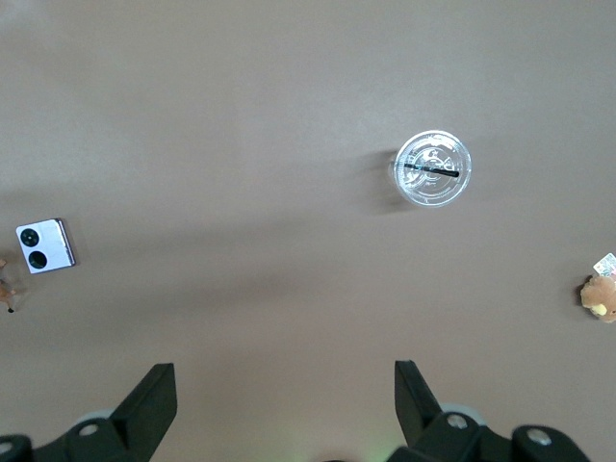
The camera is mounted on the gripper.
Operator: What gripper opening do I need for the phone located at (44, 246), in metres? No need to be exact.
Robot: The phone located at (44, 246): about 0.08m.
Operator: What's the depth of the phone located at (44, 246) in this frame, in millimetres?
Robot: Close to 627mm.
